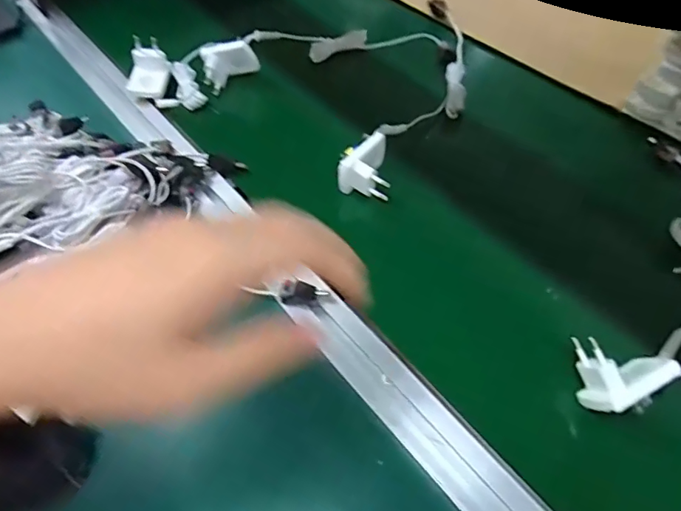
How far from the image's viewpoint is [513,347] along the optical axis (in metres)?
0.511

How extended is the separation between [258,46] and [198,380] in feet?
1.595

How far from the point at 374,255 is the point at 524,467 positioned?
9.93 inches

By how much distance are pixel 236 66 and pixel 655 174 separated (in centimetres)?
45.7

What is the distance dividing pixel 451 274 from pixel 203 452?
0.303 metres

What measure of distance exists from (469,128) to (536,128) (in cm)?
7.3

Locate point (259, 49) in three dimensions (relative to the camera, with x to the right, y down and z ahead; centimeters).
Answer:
(-9.4, -23.8, 57.8)

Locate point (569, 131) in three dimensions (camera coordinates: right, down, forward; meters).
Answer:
(0.246, -0.133, 0.537)

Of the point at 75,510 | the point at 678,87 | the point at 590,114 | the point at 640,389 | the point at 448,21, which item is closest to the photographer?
the point at 640,389

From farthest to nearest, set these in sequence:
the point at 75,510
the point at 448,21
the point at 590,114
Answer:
the point at 448,21 > the point at 590,114 > the point at 75,510

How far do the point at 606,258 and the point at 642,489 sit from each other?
0.243 metres

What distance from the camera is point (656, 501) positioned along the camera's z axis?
504mm

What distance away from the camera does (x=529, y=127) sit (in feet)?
1.795

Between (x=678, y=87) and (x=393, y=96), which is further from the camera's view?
(x=393, y=96)

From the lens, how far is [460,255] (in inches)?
21.35

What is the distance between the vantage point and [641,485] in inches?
20.47

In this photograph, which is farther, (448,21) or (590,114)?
(448,21)

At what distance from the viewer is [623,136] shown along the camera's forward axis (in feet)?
1.705

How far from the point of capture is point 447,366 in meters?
0.528

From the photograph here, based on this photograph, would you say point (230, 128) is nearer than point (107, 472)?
No

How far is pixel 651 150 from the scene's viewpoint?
50.4 cm

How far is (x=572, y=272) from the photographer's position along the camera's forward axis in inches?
20.20

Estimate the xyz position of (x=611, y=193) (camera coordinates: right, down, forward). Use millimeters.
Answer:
(275, -63, 509)
